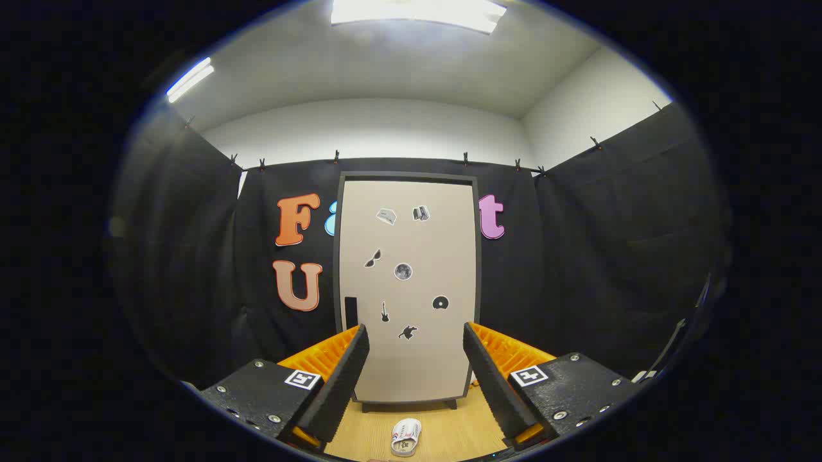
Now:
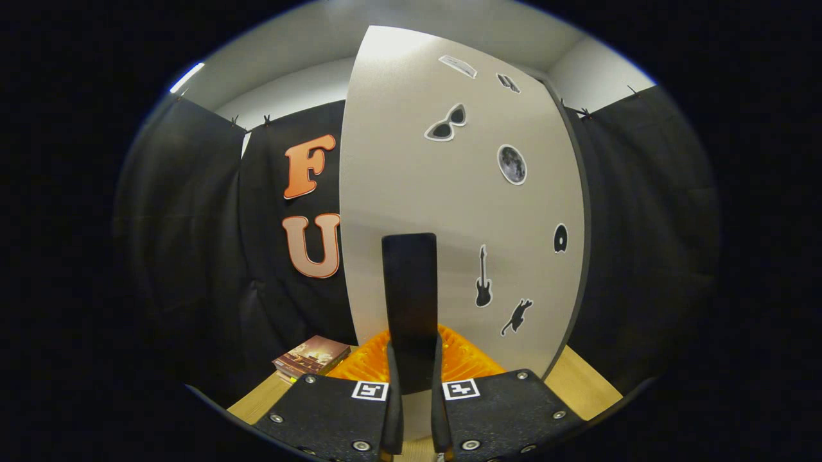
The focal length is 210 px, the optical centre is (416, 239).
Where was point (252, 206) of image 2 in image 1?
[247, 245]
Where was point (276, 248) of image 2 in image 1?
[265, 282]
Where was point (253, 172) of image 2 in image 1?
[248, 213]
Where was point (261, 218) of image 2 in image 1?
[253, 255]
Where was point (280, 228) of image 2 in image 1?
[270, 268]
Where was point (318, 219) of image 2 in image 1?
[303, 266]
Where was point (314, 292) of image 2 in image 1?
[295, 321]
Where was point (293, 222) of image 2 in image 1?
[282, 265]
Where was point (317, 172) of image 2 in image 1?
[304, 227]
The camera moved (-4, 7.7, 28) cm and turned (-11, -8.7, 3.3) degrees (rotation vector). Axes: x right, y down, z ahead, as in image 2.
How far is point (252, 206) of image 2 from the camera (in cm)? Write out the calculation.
Match in image 1: (247, 245)
Lens distortion: too large to triangulate
Depth by eye ≈ 75.5 cm
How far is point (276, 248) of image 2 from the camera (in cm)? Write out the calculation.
Match in image 1: (265, 282)
Lens distortion: too large to triangulate
Depth by eye ≈ 76.0 cm
